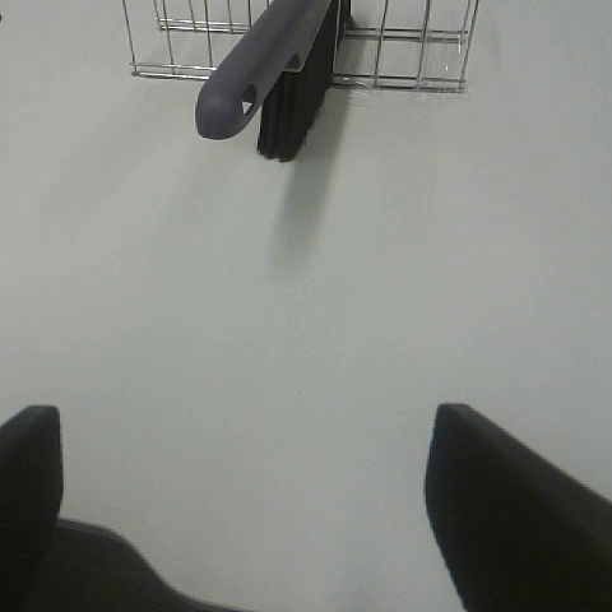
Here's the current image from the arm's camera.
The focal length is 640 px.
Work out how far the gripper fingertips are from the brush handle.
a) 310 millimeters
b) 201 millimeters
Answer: a)
